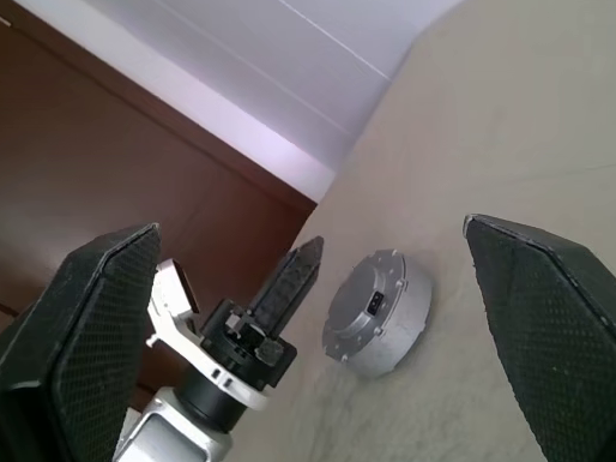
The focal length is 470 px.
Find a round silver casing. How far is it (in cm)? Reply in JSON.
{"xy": [379, 307], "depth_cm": 32.8}
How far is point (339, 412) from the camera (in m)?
0.358
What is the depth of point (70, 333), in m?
0.062
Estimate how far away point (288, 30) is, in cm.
100.2
